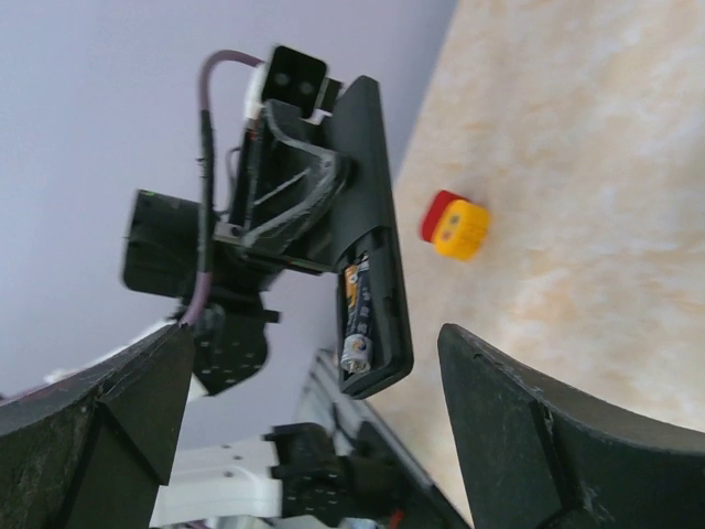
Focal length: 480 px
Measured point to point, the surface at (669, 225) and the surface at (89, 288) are 0.678 m apart.
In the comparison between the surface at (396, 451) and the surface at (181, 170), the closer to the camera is the surface at (396, 451).
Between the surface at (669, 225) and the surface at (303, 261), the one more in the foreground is the surface at (303, 261).
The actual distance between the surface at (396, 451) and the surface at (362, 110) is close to 0.434 m.
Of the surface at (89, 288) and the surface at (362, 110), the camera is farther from the surface at (89, 288).
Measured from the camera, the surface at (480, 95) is 0.591 m away.
